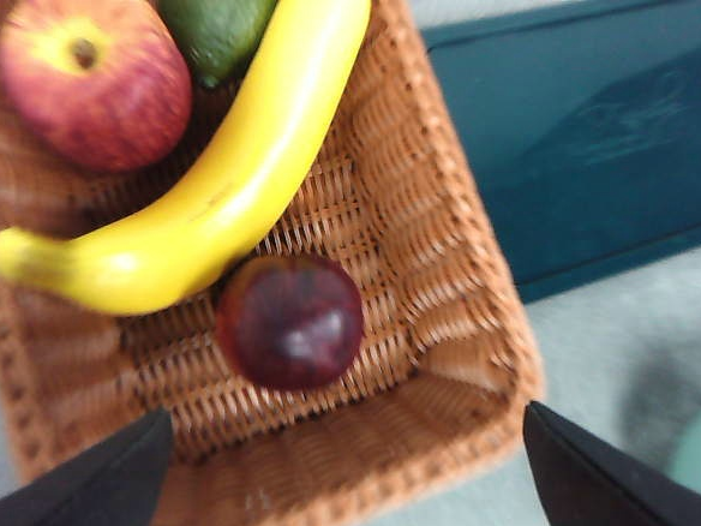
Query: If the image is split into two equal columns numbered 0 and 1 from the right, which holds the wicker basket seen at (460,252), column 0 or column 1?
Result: Column 0
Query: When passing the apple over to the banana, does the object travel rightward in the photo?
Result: Yes
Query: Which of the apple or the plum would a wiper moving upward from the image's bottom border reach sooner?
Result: The plum
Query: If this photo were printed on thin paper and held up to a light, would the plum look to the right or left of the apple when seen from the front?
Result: Right
